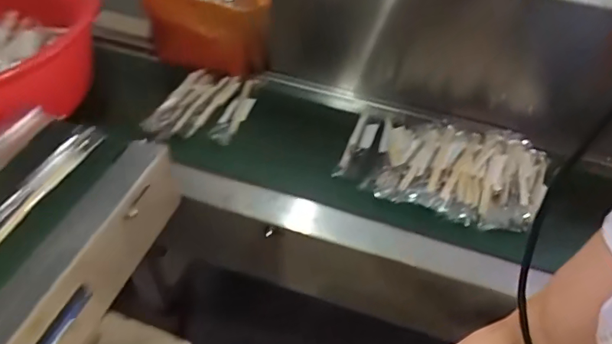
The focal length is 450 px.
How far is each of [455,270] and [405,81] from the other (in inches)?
20.65

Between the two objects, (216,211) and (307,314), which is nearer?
(216,211)

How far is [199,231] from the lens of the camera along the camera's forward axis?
972 mm

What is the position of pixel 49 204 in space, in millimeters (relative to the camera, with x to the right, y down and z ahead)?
(-440, 55, 770)

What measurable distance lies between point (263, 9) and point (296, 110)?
28.8 cm

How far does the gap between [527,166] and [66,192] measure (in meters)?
0.899

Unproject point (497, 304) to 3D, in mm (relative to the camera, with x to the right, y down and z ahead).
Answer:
(374, 258, 878)

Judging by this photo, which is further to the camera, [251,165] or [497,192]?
[251,165]

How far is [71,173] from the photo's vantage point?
0.757 meters

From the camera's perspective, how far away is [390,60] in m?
1.184

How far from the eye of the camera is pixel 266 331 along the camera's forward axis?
160.1cm

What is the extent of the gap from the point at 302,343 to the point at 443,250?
98.6 centimetres

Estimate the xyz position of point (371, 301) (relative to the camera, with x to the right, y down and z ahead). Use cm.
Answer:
(13.2, 26.0, 90.4)

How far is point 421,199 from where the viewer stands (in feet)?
2.841

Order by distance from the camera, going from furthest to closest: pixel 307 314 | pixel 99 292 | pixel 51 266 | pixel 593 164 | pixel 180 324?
pixel 307 314, pixel 180 324, pixel 593 164, pixel 51 266, pixel 99 292

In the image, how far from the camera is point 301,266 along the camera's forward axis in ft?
2.967

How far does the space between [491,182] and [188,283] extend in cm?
103.7

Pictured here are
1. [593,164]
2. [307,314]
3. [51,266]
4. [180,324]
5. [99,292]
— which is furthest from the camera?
[307,314]

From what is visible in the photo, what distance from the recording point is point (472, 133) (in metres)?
1.004

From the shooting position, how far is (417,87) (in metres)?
1.156

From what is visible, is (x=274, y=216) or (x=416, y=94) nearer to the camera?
(x=274, y=216)

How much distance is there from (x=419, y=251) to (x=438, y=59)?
601 mm

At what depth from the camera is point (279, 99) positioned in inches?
40.15
